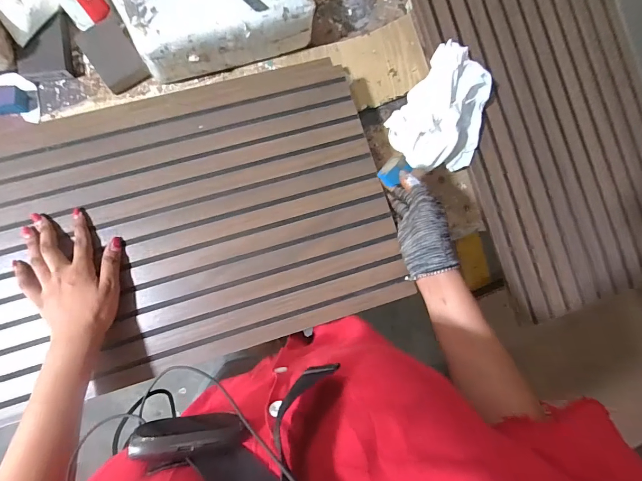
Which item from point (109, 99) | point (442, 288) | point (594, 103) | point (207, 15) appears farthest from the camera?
point (594, 103)

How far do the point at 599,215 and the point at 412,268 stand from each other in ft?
1.399

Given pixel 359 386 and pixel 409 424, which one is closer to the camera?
pixel 409 424

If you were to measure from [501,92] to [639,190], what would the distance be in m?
0.309

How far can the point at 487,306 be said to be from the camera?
1.886m

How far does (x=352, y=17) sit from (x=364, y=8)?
33 mm

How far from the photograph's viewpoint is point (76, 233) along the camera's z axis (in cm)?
44.5

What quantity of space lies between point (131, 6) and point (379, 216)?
0.463 metres

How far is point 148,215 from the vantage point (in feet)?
1.557

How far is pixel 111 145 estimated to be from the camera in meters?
0.482

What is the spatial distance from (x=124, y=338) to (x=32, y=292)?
13.2 centimetres

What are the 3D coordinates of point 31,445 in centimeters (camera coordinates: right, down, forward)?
(-28.8, 20.5, 33.0)

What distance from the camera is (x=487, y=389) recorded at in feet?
1.204

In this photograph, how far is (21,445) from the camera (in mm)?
328

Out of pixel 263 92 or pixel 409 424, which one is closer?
pixel 409 424

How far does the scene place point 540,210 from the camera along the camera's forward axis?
582mm

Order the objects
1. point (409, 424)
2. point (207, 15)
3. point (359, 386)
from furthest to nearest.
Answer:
point (207, 15)
point (359, 386)
point (409, 424)

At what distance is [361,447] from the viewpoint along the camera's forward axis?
195mm

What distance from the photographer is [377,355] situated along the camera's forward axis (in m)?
0.261

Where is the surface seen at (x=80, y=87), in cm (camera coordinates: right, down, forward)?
(-40.3, -25.6, 55.4)

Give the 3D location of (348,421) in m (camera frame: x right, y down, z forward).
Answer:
(0.017, 0.115, 0.210)

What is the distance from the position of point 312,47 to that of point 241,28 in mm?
150

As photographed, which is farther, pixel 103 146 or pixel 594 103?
pixel 594 103
